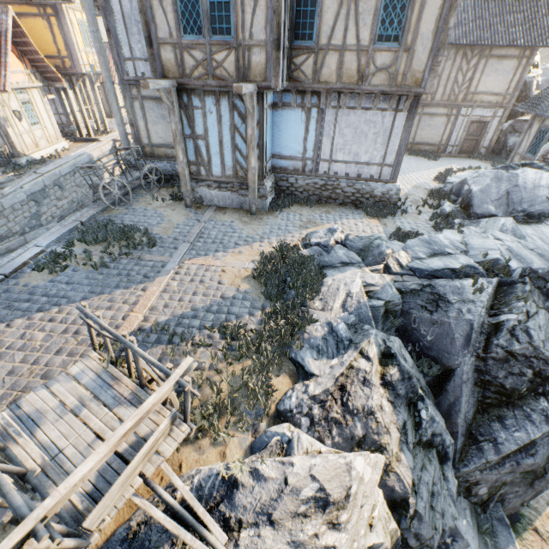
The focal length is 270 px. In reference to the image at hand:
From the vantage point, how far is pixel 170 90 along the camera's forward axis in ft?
27.8

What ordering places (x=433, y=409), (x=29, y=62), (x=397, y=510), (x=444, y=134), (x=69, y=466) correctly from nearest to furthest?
(x=69, y=466)
(x=397, y=510)
(x=433, y=409)
(x=29, y=62)
(x=444, y=134)

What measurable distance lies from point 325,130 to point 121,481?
1101 centimetres

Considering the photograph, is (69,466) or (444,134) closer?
(69,466)

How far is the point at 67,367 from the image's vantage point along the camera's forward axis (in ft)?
16.5

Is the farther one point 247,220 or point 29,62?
point 29,62

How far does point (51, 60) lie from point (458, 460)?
26405 mm

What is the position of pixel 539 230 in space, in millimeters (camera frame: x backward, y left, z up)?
(-9609, -9264, 1547)

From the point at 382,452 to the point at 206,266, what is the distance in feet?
19.0

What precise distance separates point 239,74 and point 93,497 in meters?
9.89

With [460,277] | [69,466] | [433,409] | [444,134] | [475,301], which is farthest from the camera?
[444,134]

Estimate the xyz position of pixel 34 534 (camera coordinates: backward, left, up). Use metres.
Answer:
(-2.06, 1.80, -1.96)

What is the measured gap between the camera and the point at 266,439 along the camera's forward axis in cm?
397

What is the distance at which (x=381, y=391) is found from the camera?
188 inches

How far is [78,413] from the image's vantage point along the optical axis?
3543mm

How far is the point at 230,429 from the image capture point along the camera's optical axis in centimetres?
425

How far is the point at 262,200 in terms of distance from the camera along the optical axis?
10.5 m

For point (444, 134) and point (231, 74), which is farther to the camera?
point (444, 134)

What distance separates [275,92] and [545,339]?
1129 centimetres

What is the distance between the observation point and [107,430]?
345 cm

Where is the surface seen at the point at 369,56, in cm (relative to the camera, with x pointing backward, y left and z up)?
(-822, -284, 654)

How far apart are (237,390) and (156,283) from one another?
12.0ft

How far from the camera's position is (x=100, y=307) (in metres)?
6.29
